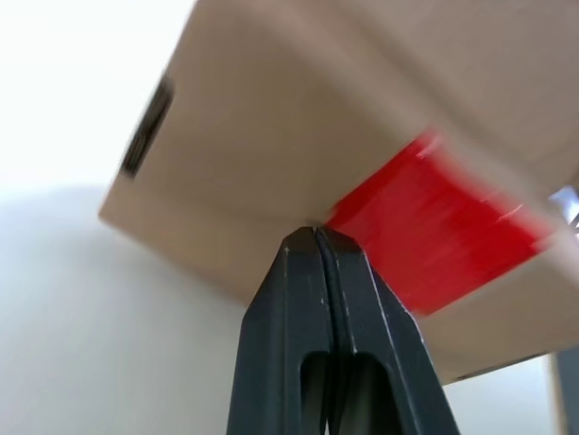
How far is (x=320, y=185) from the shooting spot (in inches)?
3.41

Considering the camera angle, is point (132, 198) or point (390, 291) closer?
point (390, 291)

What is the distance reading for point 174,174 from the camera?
0.300 ft

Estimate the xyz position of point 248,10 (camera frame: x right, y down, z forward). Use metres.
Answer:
(-0.007, -0.036, 0.064)

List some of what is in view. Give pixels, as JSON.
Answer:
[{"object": "red tape", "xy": [433, 220]}]

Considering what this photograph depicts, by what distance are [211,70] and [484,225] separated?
6.4 centimetres

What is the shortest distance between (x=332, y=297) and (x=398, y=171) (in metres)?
0.030

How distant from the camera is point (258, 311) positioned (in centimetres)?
6.6

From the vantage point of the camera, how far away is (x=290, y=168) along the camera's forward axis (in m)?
0.085

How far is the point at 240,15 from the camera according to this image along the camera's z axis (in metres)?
0.065

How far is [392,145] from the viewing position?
74 millimetres

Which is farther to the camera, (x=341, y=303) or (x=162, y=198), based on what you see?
(x=162, y=198)

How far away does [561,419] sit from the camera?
0.550 feet

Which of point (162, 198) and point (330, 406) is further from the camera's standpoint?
point (162, 198)

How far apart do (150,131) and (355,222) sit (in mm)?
52

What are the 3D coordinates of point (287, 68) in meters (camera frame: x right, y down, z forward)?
(0.000, -0.028, 0.069)

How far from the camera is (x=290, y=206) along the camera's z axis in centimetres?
9.3
